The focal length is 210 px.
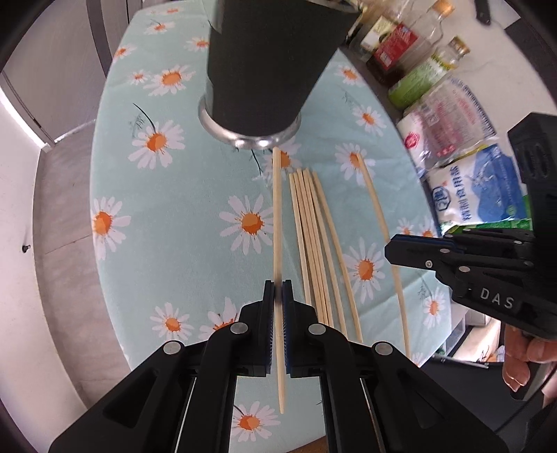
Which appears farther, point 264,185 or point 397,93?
point 397,93

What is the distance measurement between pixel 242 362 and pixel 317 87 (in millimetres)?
333

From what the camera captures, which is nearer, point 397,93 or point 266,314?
point 266,314

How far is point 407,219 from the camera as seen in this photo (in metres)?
0.259

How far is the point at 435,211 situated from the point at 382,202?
0.431 ft

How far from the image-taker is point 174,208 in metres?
0.179

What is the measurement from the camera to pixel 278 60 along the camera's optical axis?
11.1 centimetres

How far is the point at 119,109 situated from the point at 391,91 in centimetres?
44.3

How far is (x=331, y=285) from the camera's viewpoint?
20.9cm

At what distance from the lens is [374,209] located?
0.799 feet

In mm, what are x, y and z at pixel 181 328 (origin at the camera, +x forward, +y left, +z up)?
(161, 87, -83)

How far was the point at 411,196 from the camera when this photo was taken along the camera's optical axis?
0.270 meters

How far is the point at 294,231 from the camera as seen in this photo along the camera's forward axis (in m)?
0.208

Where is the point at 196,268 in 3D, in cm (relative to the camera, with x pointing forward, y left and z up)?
(17.6, 7.2, -3.1)

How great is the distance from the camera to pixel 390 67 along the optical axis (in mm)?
278

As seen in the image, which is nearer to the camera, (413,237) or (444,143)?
(413,237)

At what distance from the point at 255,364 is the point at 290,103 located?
0.633ft

